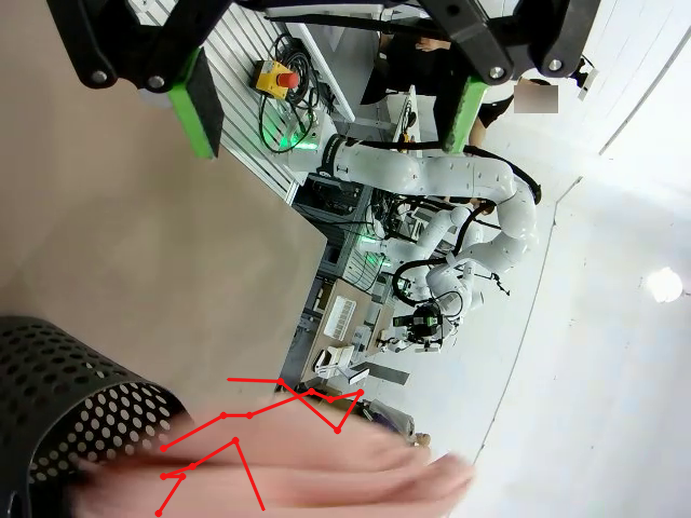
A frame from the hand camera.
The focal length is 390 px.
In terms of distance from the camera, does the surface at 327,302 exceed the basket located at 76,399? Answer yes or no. Yes.
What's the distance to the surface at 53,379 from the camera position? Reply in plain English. 0.24 meters, roughly.
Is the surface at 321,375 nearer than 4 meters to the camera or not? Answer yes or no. Yes.
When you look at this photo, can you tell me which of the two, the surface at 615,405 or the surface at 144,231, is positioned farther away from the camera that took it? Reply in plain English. I think the surface at 615,405.
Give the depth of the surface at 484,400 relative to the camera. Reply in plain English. That's 3.28 meters.
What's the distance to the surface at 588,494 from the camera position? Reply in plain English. Maybe 2.69 meters.
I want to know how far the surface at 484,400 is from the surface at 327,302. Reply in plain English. roughly 2.06 meters
